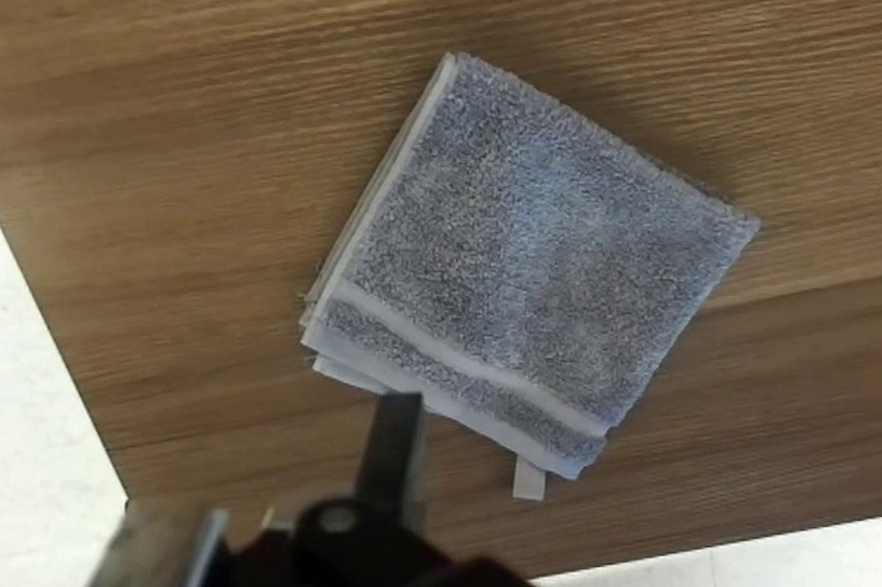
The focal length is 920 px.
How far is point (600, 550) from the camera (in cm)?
53.4
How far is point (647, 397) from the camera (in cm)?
49.0
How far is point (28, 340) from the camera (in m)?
1.26
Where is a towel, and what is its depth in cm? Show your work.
Position in the image: (529, 259)
Opposite edges: (365, 193), (656, 365)
Size in the image = sqrt((656 - 365)^2 + (365 - 193)^2) = 338 px
Real size ≈ 16.0 cm
Depth = focal length * real size / size in the image = 920 * 16.0 / 338 = 43.6 cm
